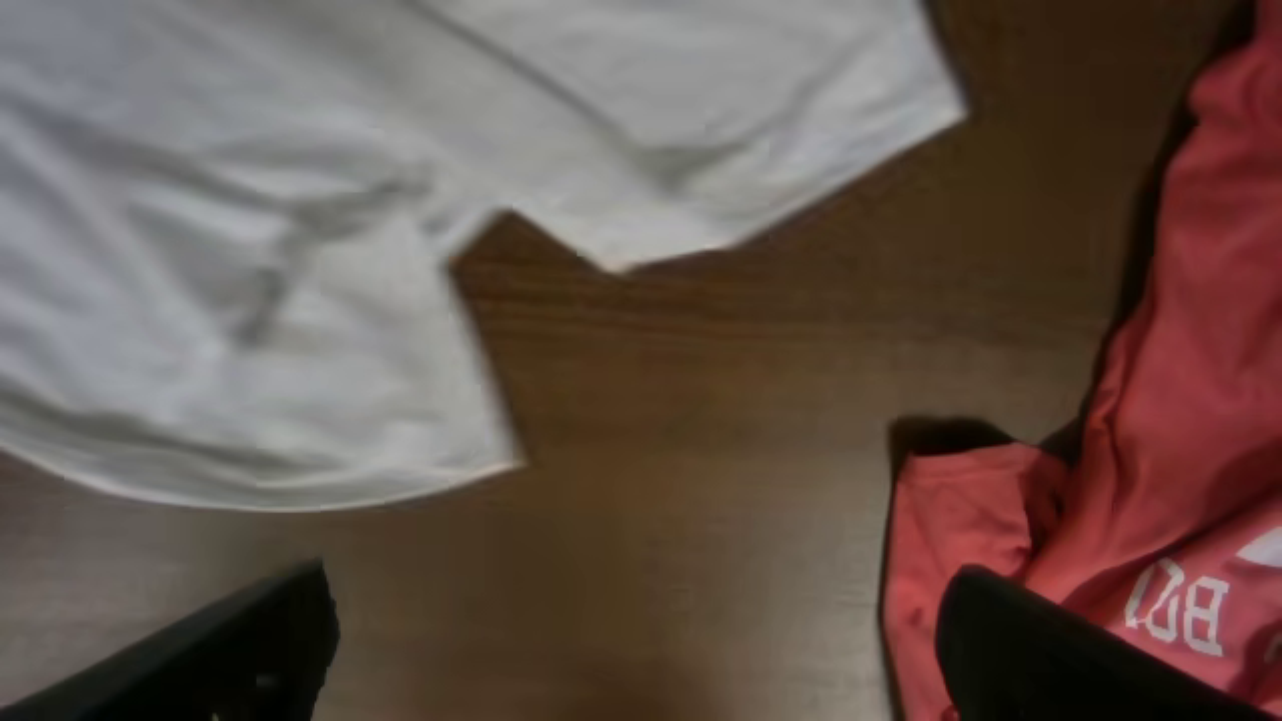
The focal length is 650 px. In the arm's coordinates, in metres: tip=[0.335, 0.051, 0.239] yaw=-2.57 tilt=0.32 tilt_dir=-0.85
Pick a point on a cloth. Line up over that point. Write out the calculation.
Cloth: at (1136, 533)
Where the gripper would land: (660, 373)
Error right in the image: about 0.237 m
Error up in the image: about -0.074 m
Image right, in the arm's axes = (cos(yaw), sin(yaw)) = (cos(-2.57), sin(-2.57)) = (-0.841, -0.541)
Image up, in the arm's axes = (-sin(yaw), cos(yaw)) = (0.541, -0.841)
Move = error right * image right + error up * image up = 0.237 * (-0.841, -0.541) + (-0.074) * (0.541, -0.841) = (-0.239, -0.066) m
New position = tip + move = (0.335, 0.051) + (-0.239, -0.066) = (0.096, -0.015) m
Length of the move = sqrt((-0.239)^2 + (-0.066)^2) = 0.248 m
Already lined up (within 0.02 m)? 0.248 >= 0.02, so no
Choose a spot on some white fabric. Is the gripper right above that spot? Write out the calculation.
White fabric: at (265, 151)
Where the gripper would land: (660, 373)
Error right in the image: about -0.212 m
Error up in the image: about 0.116 m
Image right, in the arm's axes = (cos(yaw), sin(yaw)) = (cos(-2.57), sin(-2.57)) = (-0.841, -0.541)
Image up, in the arm's axes = (-sin(yaw), cos(yaw)) = (0.541, -0.841)
Move = error right * image right + error up * image up = -0.212 * (-0.841, -0.541) + 0.116 * (0.541, -0.841) = (0.241, 0.017) m
New position = tip + move = (0.335, 0.051) + (0.241, 0.017) = (0.576, 0.068) m
Length of the move = sqrt(0.241^2 + 0.017^2) = 0.242 m
Lined up (within 0.02 m)? 0.242 >= 0.02, so no
